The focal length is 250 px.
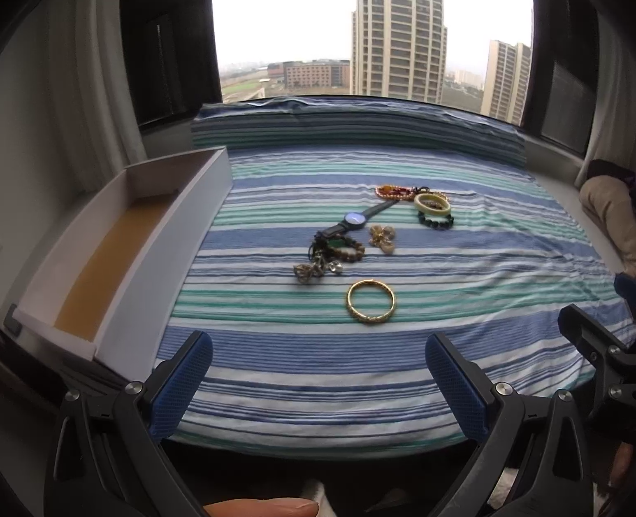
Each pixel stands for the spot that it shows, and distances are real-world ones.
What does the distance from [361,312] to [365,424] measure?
0.142m

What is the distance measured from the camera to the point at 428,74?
2.293 feet

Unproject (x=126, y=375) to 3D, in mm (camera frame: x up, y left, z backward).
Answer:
(-132, 218, -202)

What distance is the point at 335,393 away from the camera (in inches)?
9.55

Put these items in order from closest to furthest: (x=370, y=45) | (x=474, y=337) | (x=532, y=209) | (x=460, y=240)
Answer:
(x=474, y=337)
(x=460, y=240)
(x=532, y=209)
(x=370, y=45)

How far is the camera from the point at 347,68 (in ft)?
2.347

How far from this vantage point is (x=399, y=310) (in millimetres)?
315

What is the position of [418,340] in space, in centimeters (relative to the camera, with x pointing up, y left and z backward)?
(-10.1, -12.4, -28.2)

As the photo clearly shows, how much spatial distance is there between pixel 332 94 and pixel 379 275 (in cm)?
75.2

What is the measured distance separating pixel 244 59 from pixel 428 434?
1.092m

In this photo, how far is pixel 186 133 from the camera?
2.300ft

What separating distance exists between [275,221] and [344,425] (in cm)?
35.3

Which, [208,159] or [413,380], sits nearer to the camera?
[413,380]

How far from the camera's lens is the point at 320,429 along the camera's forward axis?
213 mm

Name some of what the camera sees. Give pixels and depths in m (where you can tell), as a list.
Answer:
- gold patterned bangle (371, 303)
- pale cream jade-like bangle (433, 204)
- tan floor (126, 252): 0.403 m

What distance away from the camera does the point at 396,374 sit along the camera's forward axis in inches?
9.98

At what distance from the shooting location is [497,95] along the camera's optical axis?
2.299ft

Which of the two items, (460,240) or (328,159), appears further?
(328,159)
